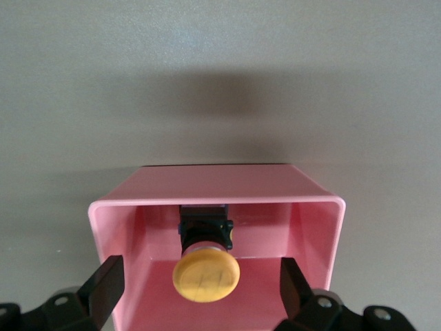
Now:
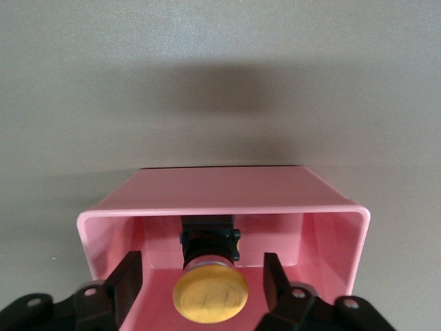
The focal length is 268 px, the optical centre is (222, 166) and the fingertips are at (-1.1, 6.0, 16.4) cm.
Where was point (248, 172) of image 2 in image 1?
[241, 169]
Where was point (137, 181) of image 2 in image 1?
[139, 176]
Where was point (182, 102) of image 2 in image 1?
[181, 106]
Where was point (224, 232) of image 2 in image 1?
[218, 223]
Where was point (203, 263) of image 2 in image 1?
[199, 248]
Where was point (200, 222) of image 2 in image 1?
[196, 214]
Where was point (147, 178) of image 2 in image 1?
[149, 174]
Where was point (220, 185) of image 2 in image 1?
[216, 179]
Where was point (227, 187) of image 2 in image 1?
[221, 181]
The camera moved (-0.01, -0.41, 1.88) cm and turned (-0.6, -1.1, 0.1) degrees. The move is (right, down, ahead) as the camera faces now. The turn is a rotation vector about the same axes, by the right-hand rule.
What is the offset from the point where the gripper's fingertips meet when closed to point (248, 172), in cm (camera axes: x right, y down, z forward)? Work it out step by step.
Match in image 1: (241, 169)
Lens distortion: small
Without the rotation = (241, 169) rotated by (0.6, 1.1, -0.1) degrees = (246, 166)
Disparity in y = 166 - 172 = -6 px, too small to triangulate
Depth ≈ 18.4 cm
Right of the camera = (x - centre x) · depth / focal length = (248 - 222) · 18.4 / 268 = 1.8 cm
Down from the camera = (y - centre y) · depth / focal length = (172 - 166) · 18.4 / 268 = 0.4 cm
Offset = (right, down, depth) - fingertips = (1.8, 0.4, 18.4) - (-1.1, 6.0, 16.4) = (2.9, -5.6, 2.0) cm
If I closed now, would that point be between the fingertips? no
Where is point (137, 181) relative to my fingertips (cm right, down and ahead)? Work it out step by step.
Match in image 1: (139, 176)
Lens distortion: small
Without the rotation = (139, 176) rotated by (0.6, 1.1, -0.1) degrees = (145, 173)
Disparity in x = 145 - 137 = 8 px, too small to triangulate
Depth ≈ 17.1 cm
Right of the camera = (x - centre x) · depth / focal length = (137 - 222) · 17.1 / 268 = -5.4 cm
Down from the camera = (y - centre y) · depth / focal length = (181 - 166) · 17.1 / 268 = 1.0 cm
Offset = (right, down, depth) - fingertips = (-5.4, 1.0, 17.1) - (-1.1, 6.0, 16.4) = (-4.3, -5.0, 0.7) cm
If I closed now, would that point be between the fingertips? no
